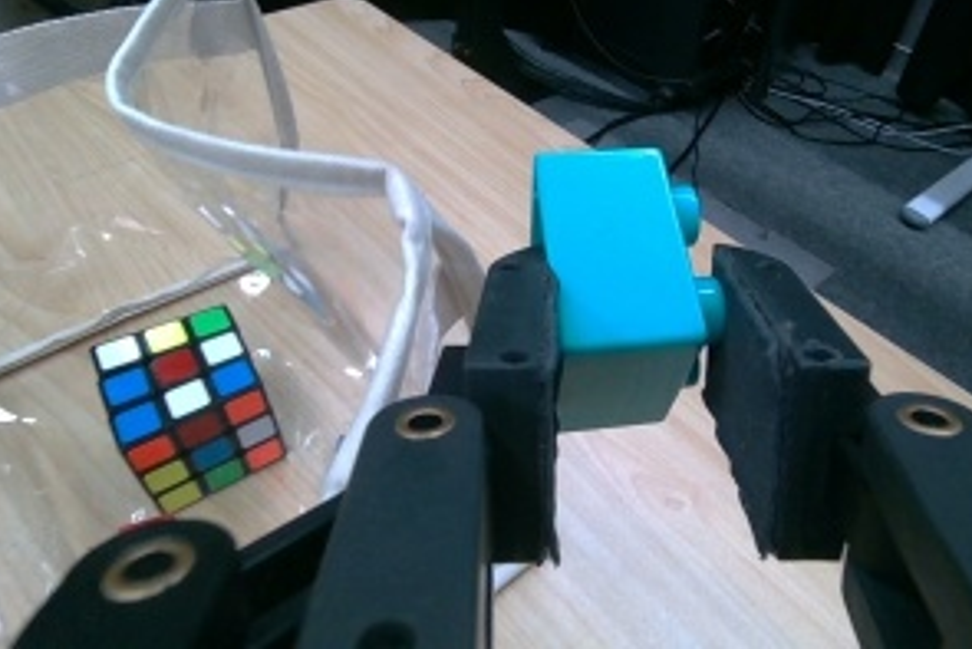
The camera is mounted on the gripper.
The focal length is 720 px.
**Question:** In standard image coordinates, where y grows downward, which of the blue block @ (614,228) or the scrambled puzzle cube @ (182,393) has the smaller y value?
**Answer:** The blue block.

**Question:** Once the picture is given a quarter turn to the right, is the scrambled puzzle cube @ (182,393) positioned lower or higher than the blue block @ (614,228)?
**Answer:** Higher.

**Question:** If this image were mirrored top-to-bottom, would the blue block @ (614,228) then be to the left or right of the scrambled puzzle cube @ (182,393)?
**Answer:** Right.

